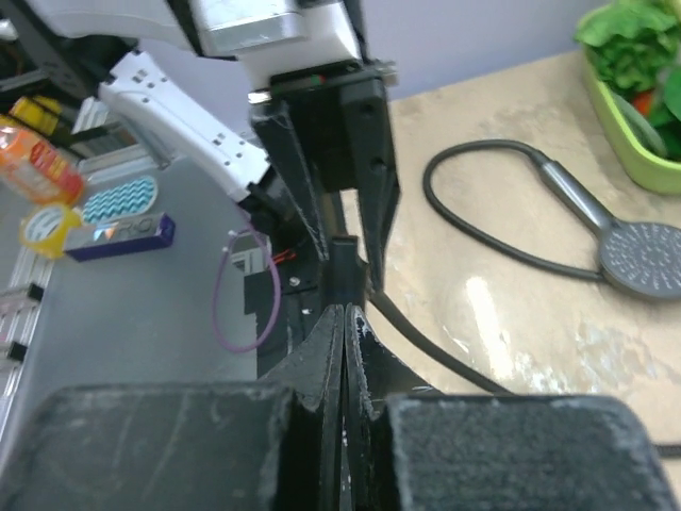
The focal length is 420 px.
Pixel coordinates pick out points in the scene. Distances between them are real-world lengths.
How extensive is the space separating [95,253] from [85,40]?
1.322ft

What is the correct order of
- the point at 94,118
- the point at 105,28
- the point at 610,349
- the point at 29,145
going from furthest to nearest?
the point at 94,118 > the point at 29,145 > the point at 610,349 > the point at 105,28

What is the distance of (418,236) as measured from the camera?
61.3cm

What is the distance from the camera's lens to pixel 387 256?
23.99 inches

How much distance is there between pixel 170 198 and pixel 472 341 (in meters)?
0.585

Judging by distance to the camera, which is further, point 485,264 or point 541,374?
point 485,264

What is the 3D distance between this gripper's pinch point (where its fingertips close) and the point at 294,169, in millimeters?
116

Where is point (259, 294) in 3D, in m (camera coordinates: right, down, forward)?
(-0.133, 0.048, 0.618)

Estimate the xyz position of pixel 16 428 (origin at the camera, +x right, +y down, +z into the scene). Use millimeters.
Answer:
(-482, 241, 600)

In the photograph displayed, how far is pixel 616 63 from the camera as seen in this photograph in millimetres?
559

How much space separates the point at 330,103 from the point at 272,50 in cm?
3.8

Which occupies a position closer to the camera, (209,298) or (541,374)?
(541,374)

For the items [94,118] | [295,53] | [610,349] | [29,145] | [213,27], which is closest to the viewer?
[213,27]

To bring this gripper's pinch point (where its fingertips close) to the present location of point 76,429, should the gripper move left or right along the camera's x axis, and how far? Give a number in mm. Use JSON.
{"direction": "left", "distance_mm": 19}

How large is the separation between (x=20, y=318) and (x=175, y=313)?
300mm

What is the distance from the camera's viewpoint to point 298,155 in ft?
0.759

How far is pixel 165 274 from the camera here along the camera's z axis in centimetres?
68.1

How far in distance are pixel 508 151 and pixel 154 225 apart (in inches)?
22.84

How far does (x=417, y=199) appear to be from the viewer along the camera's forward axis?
64.8cm

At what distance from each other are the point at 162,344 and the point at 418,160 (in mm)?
490

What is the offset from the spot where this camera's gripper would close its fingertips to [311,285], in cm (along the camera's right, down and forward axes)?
(-5.3, 1.6, 45.4)

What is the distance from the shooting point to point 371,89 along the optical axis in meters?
0.207

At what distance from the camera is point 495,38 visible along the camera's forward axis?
2.379 feet

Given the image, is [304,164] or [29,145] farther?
[29,145]

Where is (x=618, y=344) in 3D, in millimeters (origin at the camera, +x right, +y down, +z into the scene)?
(311, 95, 477)

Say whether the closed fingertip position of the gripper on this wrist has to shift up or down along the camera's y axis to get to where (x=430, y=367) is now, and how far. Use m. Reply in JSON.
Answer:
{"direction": "down", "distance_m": 0.112}

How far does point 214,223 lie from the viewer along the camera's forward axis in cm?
71.2
